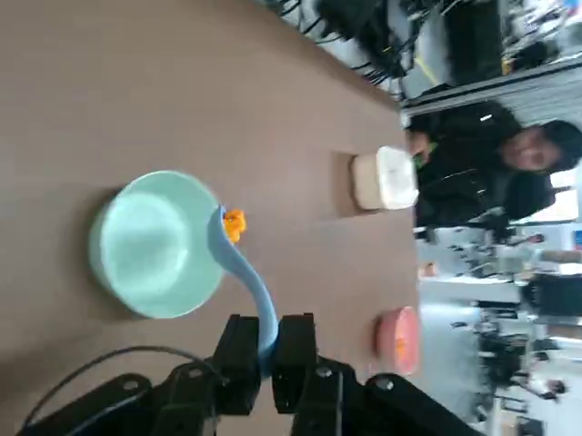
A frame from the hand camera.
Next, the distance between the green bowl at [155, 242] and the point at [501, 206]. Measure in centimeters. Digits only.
175.2
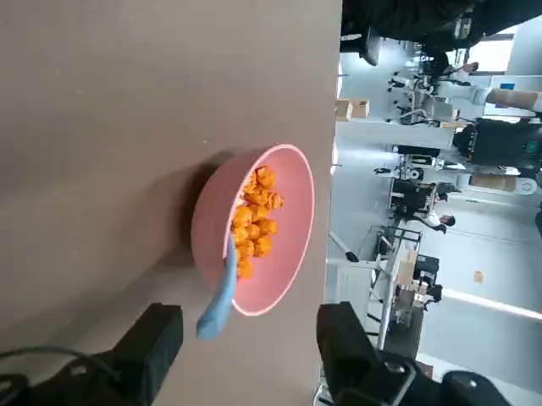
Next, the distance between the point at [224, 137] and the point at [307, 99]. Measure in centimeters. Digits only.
17.1
